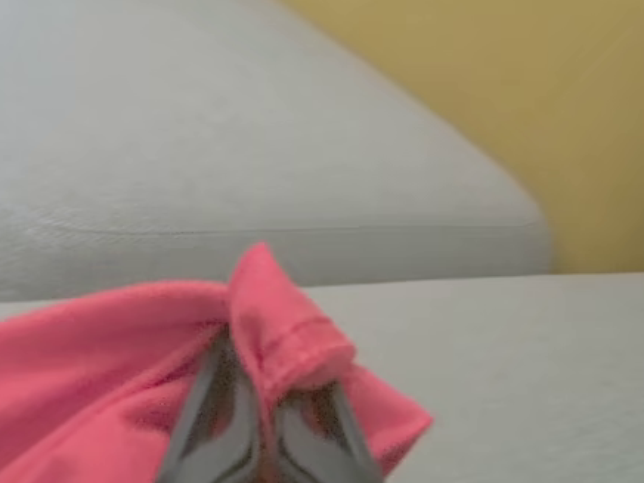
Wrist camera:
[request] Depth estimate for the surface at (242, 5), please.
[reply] ~1.009 meters
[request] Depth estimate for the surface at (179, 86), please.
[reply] ~0.638 meters
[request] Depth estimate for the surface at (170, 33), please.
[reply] ~0.765 meters
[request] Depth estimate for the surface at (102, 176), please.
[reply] ~0.500 meters
